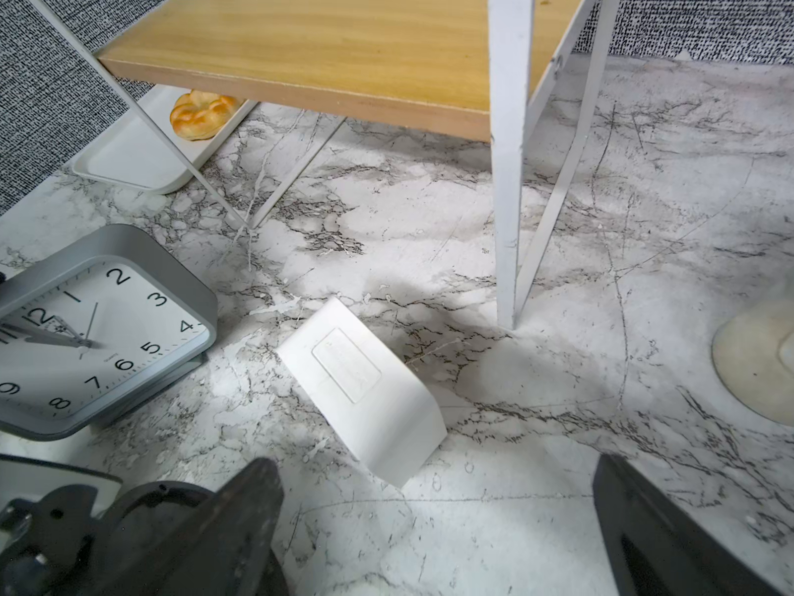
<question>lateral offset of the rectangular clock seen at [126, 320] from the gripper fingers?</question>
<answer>21.2 cm left</answer>
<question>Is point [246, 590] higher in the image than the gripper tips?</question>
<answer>no</answer>
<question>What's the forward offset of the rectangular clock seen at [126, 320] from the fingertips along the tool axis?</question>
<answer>12.9 cm</answer>
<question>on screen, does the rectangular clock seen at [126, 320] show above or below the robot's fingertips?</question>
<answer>above</answer>
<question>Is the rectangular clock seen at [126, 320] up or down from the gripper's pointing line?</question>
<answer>down</answer>
